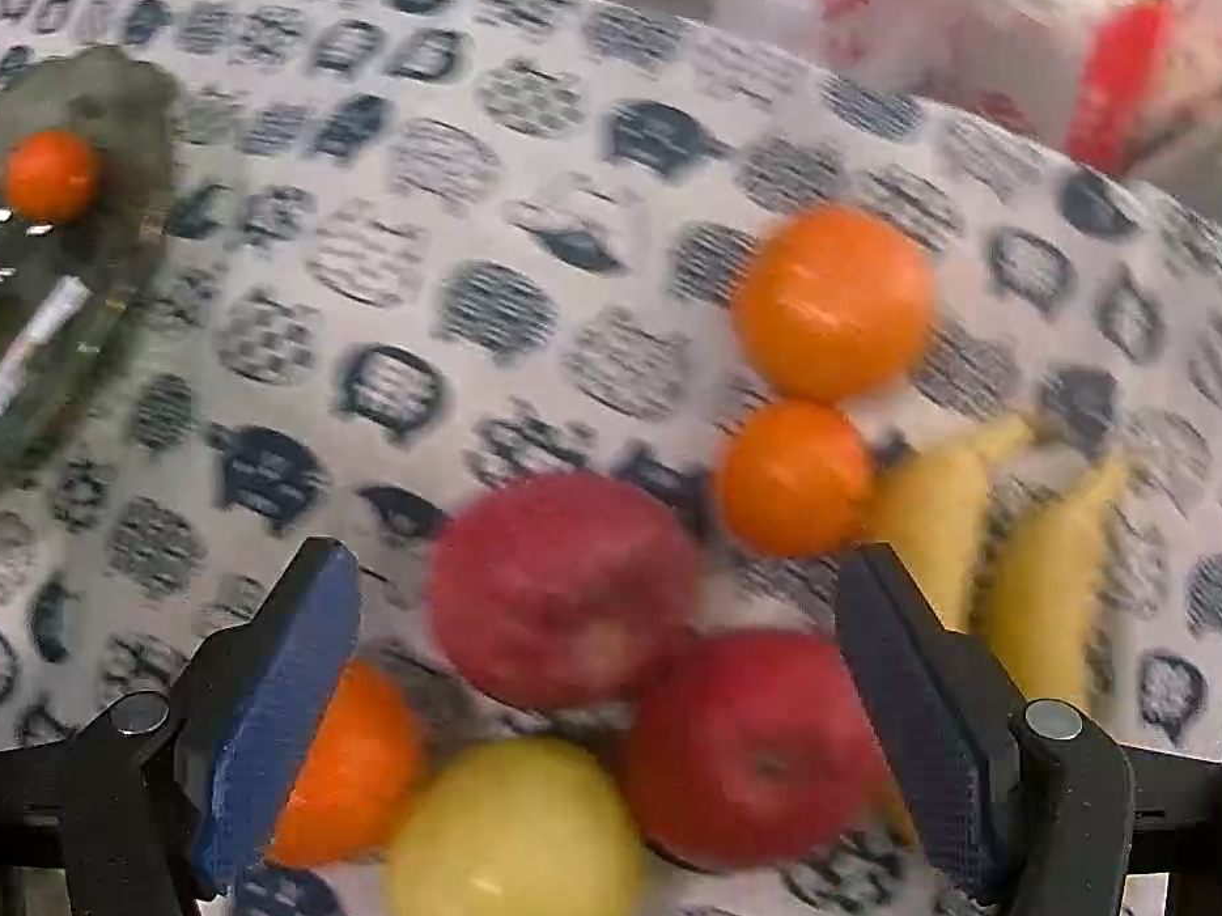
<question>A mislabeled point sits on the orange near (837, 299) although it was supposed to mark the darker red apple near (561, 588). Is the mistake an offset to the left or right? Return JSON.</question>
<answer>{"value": "right"}</answer>
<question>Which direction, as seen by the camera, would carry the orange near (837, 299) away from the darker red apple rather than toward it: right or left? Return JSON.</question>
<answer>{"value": "right"}</answer>
